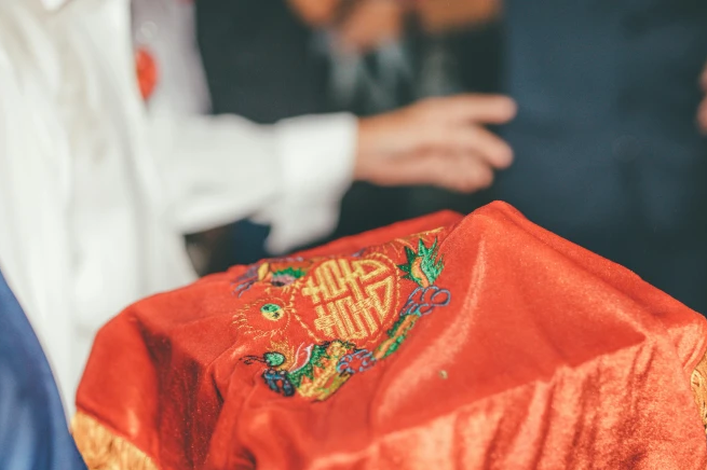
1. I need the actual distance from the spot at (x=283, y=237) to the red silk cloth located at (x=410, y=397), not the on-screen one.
around 42.7 cm
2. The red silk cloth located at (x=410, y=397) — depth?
around 55.1 cm
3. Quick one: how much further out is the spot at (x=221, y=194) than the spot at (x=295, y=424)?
around 35.2 cm
